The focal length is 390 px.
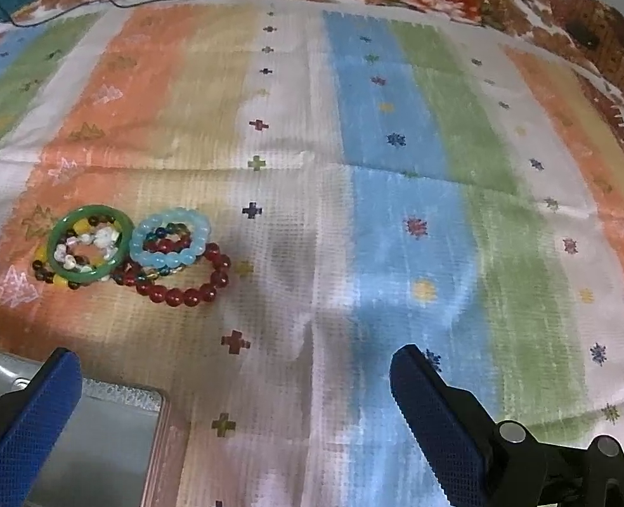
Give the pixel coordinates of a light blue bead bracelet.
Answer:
[169,239]

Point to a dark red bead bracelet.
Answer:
(188, 285)

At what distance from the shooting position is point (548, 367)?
27.9cm

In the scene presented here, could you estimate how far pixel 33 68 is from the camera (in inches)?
16.81

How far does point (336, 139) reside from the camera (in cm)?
38.5

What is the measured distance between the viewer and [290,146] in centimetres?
37.0

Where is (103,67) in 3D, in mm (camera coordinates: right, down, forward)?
(-271, -255, 429)

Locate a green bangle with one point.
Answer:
[90,244]

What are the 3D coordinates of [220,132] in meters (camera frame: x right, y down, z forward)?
(-0.090, -0.122, 0.372)

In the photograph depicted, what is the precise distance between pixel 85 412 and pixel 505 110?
583mm

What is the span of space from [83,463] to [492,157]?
482 millimetres

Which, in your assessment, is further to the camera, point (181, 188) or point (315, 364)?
point (181, 188)

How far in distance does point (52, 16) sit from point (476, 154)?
2.539 feet

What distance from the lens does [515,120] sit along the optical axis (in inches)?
18.31

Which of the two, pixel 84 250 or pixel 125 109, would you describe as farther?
pixel 125 109

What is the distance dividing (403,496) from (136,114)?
1.435 feet

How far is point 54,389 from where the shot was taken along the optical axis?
8.1cm

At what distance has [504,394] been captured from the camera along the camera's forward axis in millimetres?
263

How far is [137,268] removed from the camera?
11.05 inches

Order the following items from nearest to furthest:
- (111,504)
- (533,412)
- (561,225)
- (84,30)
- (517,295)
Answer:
(111,504) → (533,412) → (517,295) → (561,225) → (84,30)

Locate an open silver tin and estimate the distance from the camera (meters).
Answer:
(79, 449), 0.199 meters
